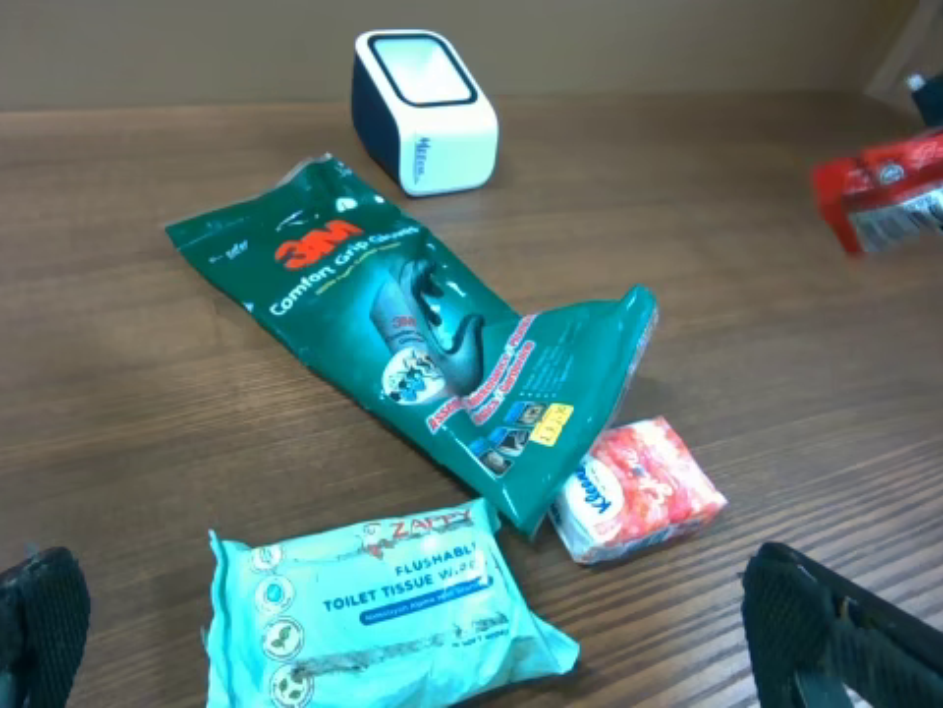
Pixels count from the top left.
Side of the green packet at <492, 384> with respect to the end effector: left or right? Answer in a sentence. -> Relative to the gripper, the green packet at <492, 384> is on the right.
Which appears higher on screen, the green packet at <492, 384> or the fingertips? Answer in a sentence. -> In the 2D image, the green packet at <492, 384> appears higher than the fingertips.
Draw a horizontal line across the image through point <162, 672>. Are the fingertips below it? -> No.
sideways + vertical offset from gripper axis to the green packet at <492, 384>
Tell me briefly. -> You'd move 38 mm right and 84 mm down.
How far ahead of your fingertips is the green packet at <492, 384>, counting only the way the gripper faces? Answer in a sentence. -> The remaining forward travel before the fingers are even with the green packet at <492, 384> is 215 mm.
